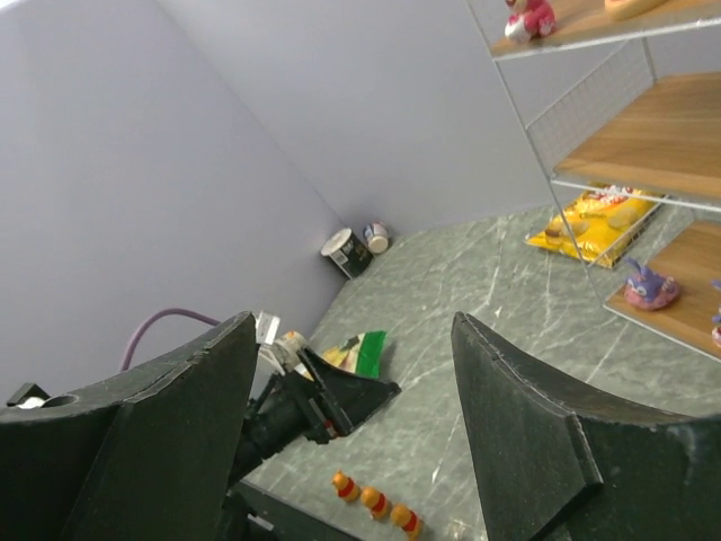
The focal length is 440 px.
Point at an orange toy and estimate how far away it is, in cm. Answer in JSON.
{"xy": [374, 500], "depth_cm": 61.4}
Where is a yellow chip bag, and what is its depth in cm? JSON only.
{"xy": [599, 219], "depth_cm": 76.3}
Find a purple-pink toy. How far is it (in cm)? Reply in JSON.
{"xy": [649, 290], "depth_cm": 57.3}
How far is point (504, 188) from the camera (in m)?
0.959
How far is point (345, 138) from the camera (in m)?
1.048
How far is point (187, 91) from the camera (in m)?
0.999
